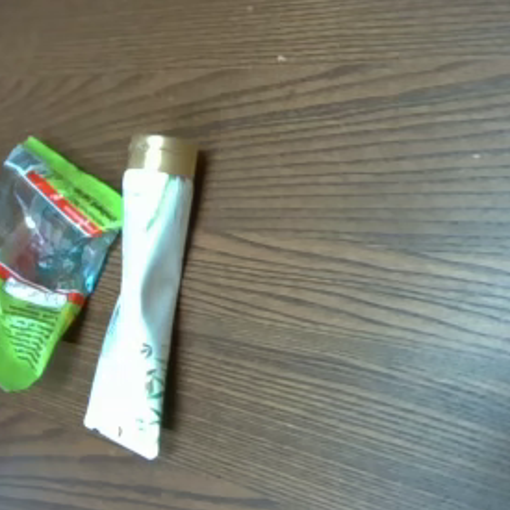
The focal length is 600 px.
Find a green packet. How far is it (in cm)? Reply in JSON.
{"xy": [47, 223], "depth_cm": 45.9}
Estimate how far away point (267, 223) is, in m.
0.409
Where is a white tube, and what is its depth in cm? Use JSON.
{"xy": [125, 407], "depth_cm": 40.1}
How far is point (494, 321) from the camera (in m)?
0.332
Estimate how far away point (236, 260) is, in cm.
41.4
